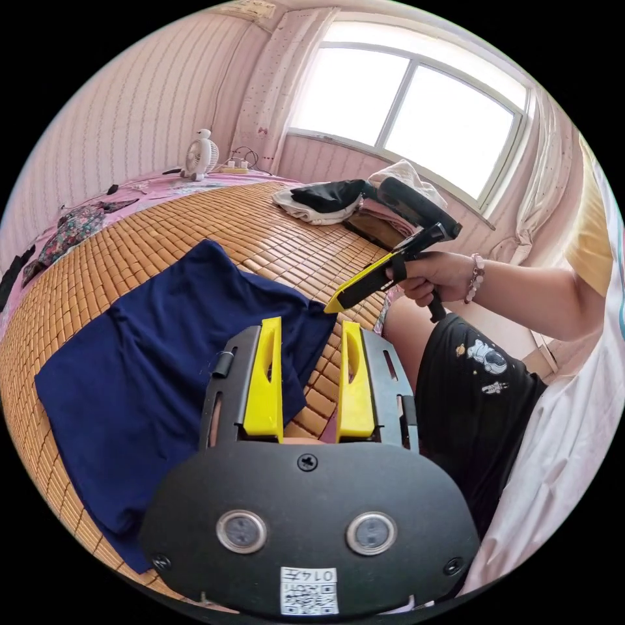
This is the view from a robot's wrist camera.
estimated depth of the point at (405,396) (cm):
7
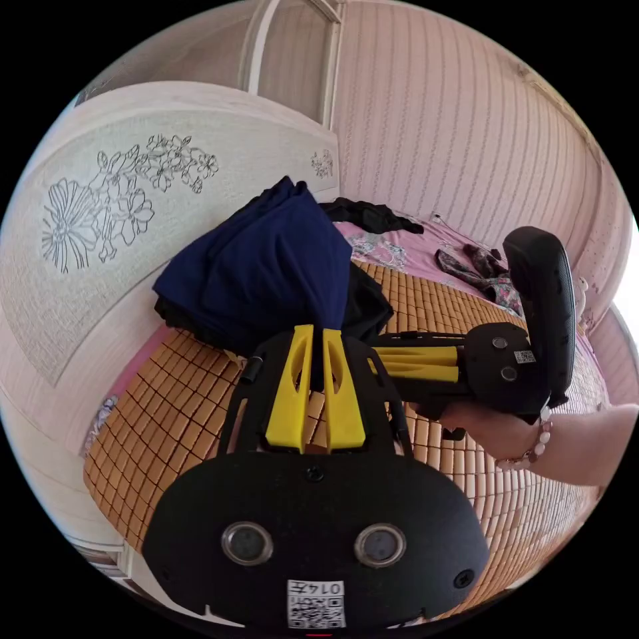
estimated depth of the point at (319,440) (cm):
23
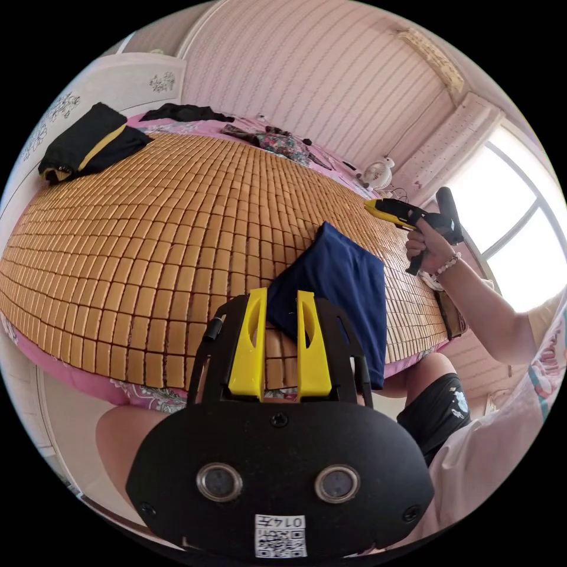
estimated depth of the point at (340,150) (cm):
143
